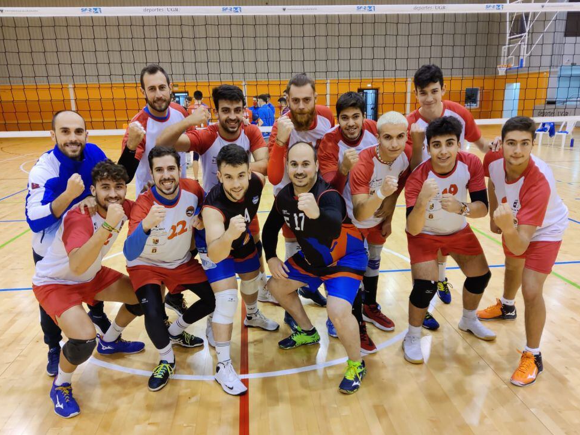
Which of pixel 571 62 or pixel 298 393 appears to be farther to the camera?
pixel 571 62

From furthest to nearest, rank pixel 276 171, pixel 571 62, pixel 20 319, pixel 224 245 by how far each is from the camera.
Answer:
pixel 571 62 > pixel 20 319 > pixel 276 171 > pixel 224 245

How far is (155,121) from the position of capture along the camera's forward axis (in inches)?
135

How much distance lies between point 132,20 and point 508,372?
19.4 m

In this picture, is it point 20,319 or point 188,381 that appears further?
point 20,319

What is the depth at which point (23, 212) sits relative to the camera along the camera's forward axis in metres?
7.43

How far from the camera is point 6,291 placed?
14.3 feet

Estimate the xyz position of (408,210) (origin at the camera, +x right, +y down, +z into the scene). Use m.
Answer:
(0.87, -0.05, 3.09)

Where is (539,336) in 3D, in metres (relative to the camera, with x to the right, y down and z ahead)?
(1.70, 0.81, 2.85)

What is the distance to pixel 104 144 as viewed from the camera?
17.0 metres

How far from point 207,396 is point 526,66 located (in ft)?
65.6

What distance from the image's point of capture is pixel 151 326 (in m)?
2.92

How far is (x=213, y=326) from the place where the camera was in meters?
2.94

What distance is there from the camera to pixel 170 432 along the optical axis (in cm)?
250

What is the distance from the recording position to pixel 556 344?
10.6 ft

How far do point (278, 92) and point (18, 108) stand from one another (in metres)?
12.1

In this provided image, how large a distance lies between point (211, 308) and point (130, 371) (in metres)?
0.76

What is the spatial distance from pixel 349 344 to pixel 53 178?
7.52 feet

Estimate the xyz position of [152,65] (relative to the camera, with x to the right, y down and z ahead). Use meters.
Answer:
(-1.11, -1.23, 3.41)

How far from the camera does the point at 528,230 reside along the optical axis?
2.73 metres

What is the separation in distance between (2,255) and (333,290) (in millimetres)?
4667

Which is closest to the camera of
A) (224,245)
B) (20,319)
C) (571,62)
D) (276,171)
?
(224,245)

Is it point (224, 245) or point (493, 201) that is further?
point (493, 201)
